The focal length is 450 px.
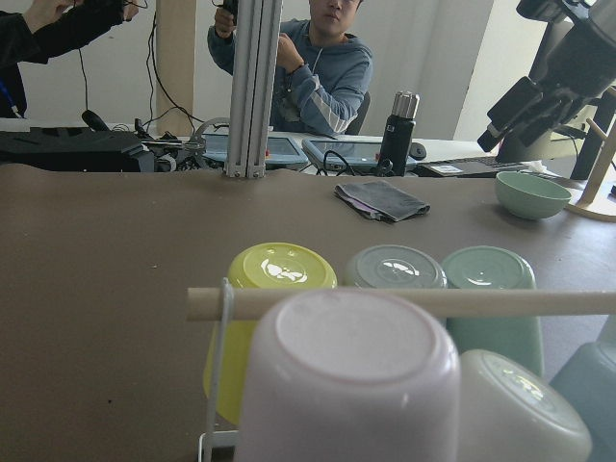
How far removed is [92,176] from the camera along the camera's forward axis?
0.70 m

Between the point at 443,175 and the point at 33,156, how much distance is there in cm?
87.4

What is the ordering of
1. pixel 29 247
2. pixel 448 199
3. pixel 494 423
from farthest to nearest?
pixel 448 199, pixel 29 247, pixel 494 423

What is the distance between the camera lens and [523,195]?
78.4 centimetres

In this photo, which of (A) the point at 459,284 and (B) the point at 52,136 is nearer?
(A) the point at 459,284

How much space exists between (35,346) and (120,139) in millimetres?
531

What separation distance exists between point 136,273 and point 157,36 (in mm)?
930

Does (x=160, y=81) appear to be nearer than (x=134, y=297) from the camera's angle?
No

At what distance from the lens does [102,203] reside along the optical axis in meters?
0.62

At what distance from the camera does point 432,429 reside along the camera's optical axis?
121mm

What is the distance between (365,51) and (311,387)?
1784 mm

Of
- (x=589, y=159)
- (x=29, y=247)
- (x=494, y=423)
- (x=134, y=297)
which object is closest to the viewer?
(x=494, y=423)

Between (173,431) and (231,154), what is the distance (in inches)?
20.30

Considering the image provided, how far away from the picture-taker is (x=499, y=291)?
21.1 cm

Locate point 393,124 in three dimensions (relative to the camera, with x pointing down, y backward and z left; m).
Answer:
(-0.260, -1.069, -0.202)

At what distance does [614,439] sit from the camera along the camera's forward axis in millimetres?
188

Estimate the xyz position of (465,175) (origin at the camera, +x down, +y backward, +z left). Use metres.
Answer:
(-0.149, -1.149, -0.402)

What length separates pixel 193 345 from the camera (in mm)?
402

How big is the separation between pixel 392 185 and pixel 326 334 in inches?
29.12

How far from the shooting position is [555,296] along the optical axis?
0.22 metres

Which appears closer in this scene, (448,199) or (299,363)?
(299,363)

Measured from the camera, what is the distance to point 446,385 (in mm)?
122

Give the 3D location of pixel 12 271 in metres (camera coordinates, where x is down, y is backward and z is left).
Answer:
(0.039, -0.457, 0.303)
